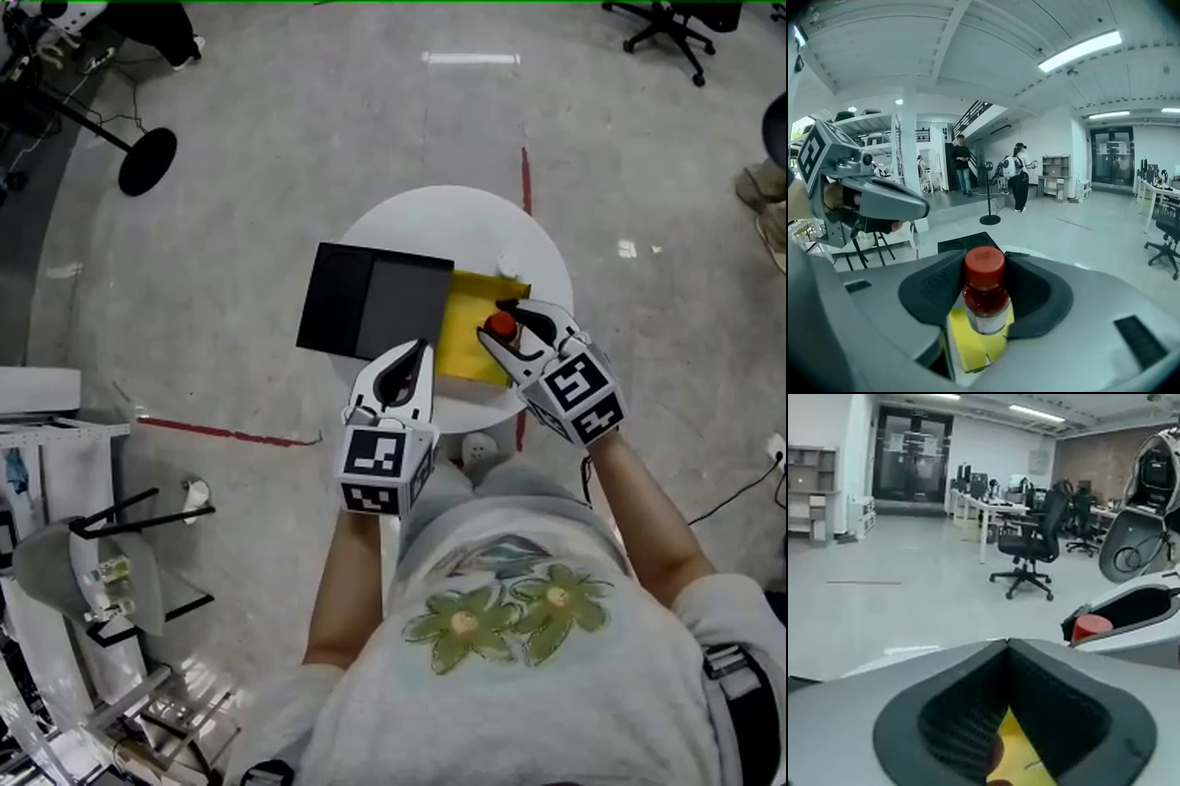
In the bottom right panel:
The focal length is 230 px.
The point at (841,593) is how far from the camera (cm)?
about 202.5 cm
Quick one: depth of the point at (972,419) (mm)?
about 3996 mm
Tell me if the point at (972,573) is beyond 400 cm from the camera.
no
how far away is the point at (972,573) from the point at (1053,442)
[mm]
about 3778 mm
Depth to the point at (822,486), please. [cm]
about 281.9 cm
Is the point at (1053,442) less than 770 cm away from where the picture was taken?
yes
